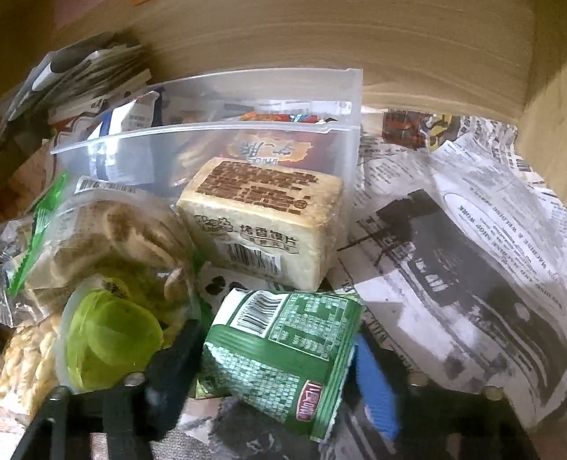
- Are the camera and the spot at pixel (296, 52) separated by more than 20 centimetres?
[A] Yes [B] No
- [A]
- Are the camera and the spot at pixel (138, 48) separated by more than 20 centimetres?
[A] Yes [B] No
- [A]
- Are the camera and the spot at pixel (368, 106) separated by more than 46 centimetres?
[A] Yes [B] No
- [B]
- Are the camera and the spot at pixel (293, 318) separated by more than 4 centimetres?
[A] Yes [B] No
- [A]
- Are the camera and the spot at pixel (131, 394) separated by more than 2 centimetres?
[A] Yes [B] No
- [A]
